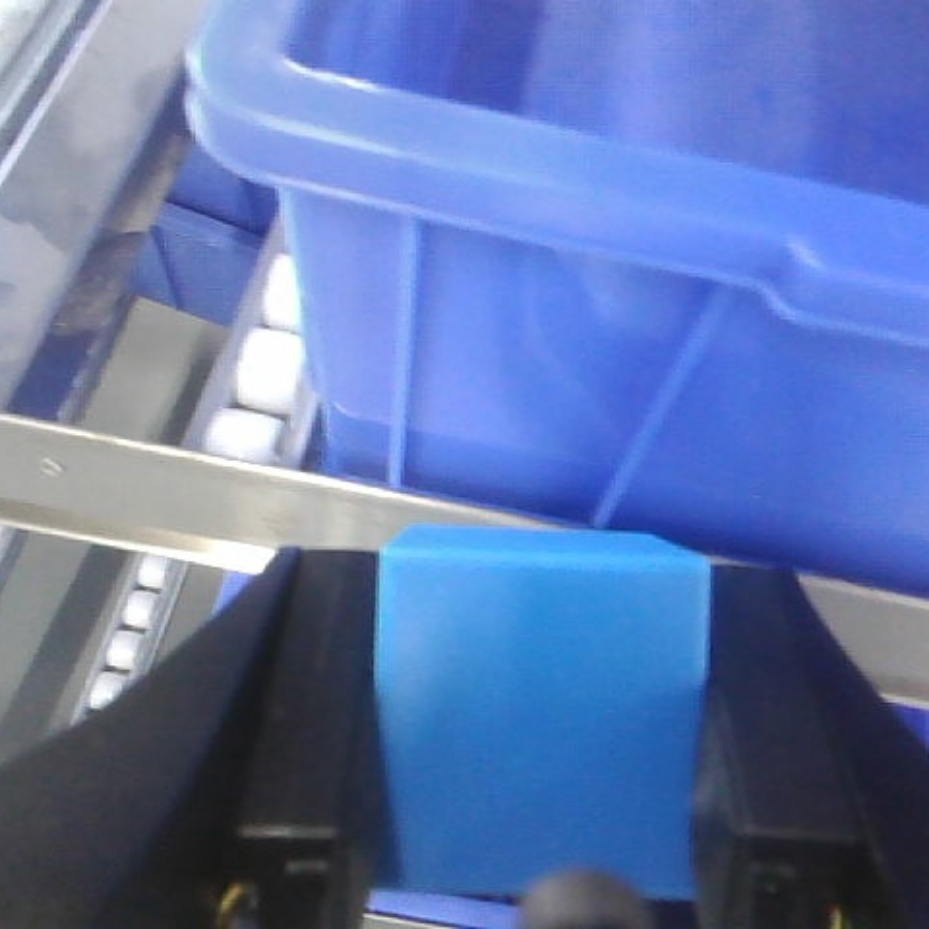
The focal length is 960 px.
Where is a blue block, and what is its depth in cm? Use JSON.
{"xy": [542, 657], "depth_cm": 10.0}
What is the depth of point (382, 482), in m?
0.321
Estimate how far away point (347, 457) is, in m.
0.321
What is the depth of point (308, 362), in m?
0.277
